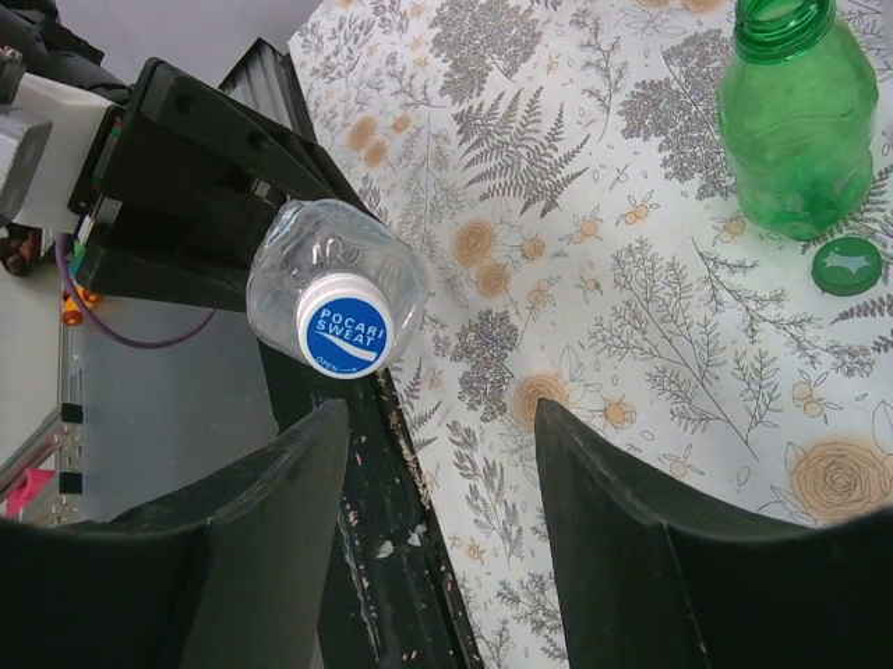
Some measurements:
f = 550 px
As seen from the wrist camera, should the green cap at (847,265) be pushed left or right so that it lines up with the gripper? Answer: left
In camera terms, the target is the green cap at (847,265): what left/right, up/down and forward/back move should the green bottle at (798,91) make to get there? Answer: right by 7.3 centimeters, down by 5.6 centimeters and forward by 7.3 centimeters
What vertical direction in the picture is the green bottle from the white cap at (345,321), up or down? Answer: up
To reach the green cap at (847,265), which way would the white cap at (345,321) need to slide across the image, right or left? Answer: right
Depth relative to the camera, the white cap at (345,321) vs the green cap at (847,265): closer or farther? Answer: closer
